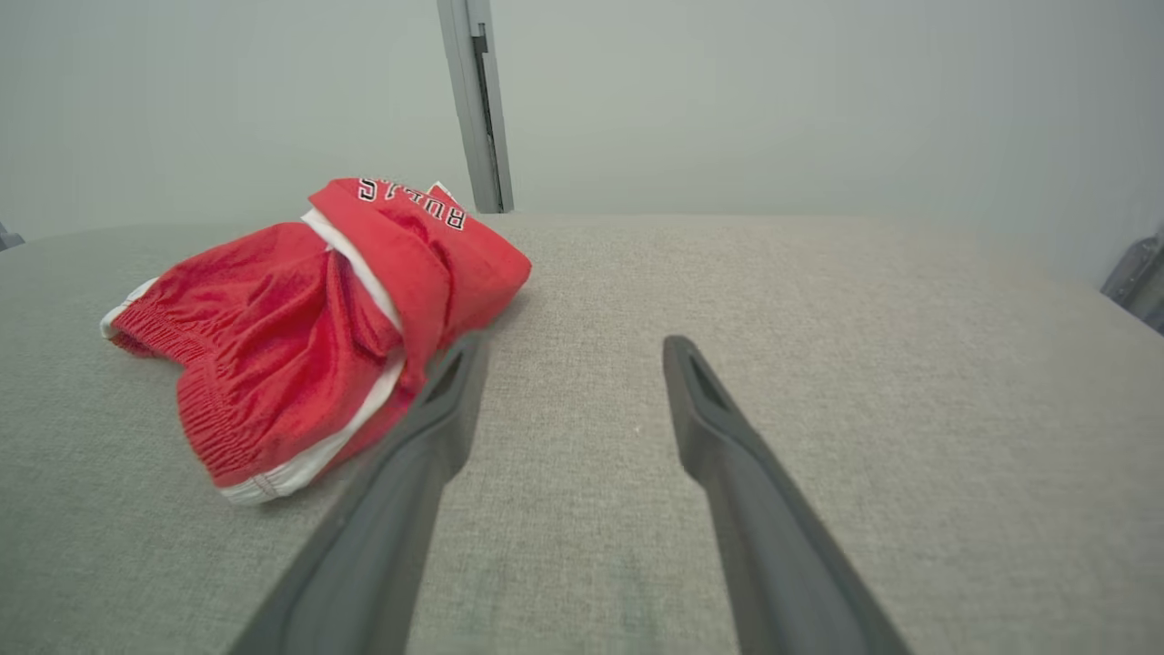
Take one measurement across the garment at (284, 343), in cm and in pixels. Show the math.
Real size ≈ 15.3 cm
Edges: (181, 421), (463, 209)
Size in the image = √((463 - 181)² + (421 - 209)²) = 353 px
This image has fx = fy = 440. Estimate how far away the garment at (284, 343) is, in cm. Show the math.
Depth = focal length · real size / size in the image = 440 · 15.3 / 353 = 19.1 cm
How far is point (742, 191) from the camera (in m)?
0.648
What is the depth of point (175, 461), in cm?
19.3
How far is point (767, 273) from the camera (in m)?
0.302
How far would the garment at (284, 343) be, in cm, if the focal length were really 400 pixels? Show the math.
Depth = focal length · real size / size in the image = 400 · 15.3 / 353 = 17.3 cm
